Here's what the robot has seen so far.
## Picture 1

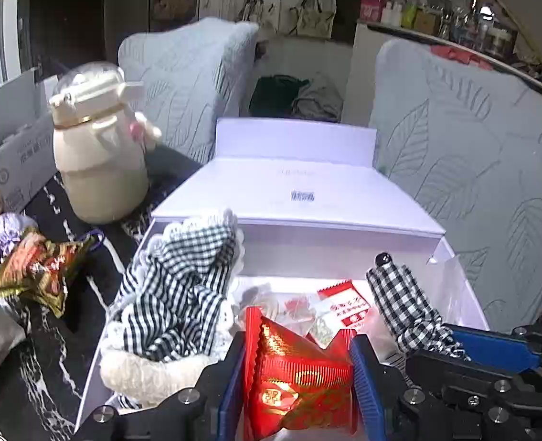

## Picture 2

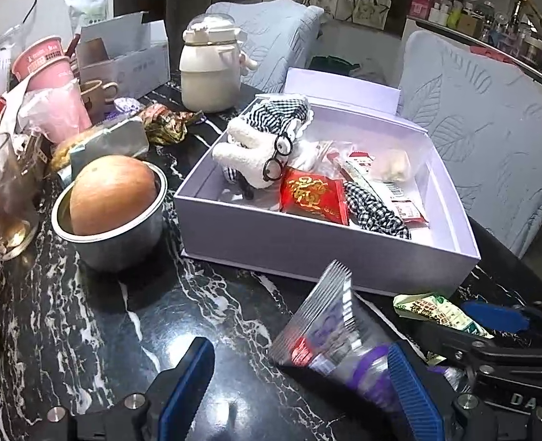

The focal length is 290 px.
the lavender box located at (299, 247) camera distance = 0.195 metres.
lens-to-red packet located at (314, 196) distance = 0.245 metres.
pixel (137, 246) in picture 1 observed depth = 0.262 metres.
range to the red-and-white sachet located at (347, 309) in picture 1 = 0.200 metres.
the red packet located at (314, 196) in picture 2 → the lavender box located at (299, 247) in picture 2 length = 0.065 metres.
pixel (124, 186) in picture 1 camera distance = 0.270 metres.
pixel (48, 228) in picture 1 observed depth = 0.283 metres.
